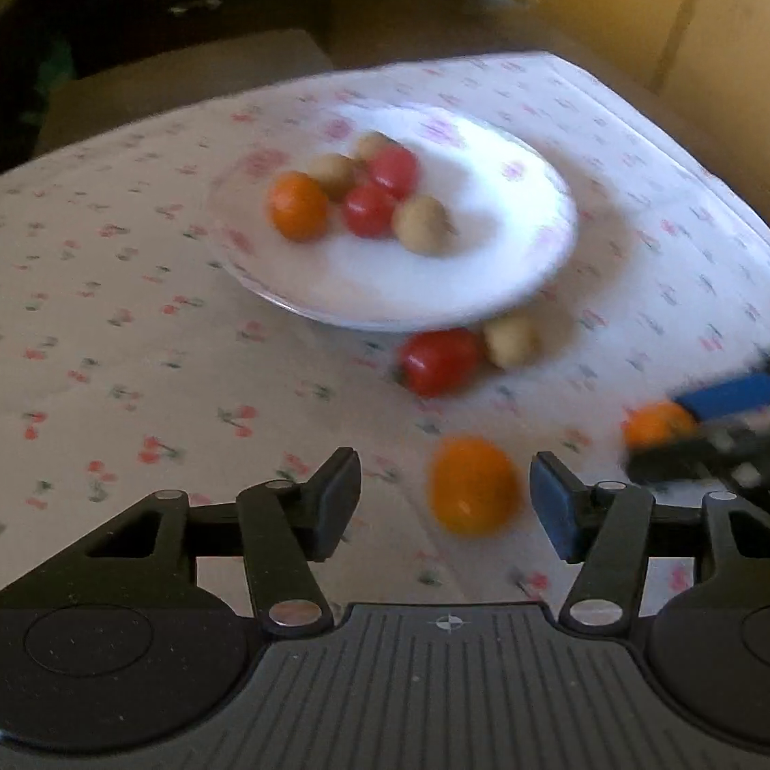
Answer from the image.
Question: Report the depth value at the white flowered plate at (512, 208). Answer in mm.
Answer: I'd estimate 277 millimeters.

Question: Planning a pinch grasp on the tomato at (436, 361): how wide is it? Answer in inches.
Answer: 1 inch wide.

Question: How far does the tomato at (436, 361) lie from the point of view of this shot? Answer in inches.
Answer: Looks like 8 inches.

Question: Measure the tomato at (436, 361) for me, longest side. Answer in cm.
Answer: Maybe 3 centimeters.

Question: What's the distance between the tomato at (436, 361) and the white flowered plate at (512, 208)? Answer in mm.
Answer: That's roughly 122 millimeters.

